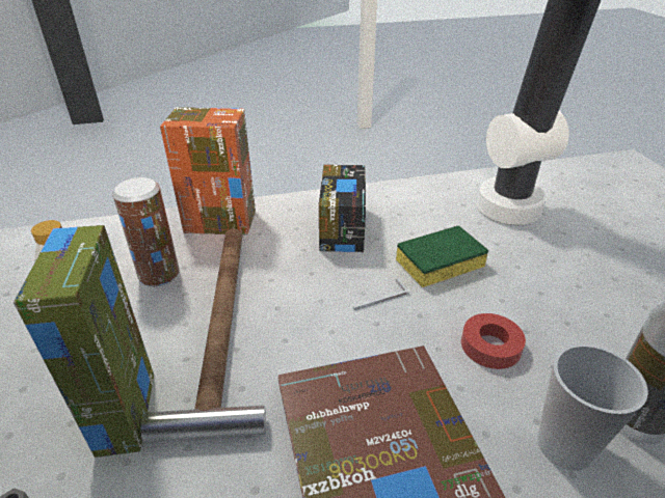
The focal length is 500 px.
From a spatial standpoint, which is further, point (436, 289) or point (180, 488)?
point (436, 289)

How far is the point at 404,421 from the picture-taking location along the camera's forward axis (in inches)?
18.37

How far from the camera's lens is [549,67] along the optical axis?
0.619 m

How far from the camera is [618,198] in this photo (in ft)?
2.671

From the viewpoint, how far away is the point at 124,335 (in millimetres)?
436

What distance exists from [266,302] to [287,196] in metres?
0.255

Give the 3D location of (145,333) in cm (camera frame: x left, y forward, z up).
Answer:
(21.5, 57.3, -9.8)

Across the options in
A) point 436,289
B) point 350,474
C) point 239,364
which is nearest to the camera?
point 350,474

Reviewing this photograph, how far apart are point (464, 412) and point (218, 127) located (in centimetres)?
44.2

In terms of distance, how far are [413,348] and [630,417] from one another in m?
0.213

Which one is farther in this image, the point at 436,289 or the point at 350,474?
the point at 436,289

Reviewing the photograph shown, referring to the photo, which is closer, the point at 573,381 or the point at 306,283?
the point at 573,381

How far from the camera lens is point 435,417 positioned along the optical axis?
470 millimetres

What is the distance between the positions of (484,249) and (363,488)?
1.171 feet

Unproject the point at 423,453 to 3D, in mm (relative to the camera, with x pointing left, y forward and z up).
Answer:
(-81, 440, -182)

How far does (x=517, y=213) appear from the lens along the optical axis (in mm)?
734

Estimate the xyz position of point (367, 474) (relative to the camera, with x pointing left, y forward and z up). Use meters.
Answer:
(-0.030, 0.425, -0.193)

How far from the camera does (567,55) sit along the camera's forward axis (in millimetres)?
605

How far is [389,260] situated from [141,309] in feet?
1.064

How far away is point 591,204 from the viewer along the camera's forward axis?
799mm

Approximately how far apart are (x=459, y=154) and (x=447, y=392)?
86.50 inches

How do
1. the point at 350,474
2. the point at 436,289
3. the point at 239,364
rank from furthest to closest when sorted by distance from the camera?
the point at 436,289, the point at 239,364, the point at 350,474

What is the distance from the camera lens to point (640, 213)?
77.9 cm
